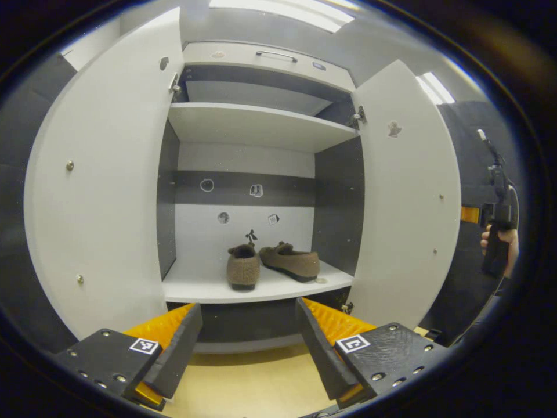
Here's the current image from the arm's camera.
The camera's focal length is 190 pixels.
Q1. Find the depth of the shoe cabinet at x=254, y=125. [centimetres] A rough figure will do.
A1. 44

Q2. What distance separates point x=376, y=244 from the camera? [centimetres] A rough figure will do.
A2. 40

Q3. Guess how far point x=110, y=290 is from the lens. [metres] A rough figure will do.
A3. 0.12

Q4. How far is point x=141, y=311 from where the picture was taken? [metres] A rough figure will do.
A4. 0.18

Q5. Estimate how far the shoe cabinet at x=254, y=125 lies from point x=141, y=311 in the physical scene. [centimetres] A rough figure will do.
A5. 52

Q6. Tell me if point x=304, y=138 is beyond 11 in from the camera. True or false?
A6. true

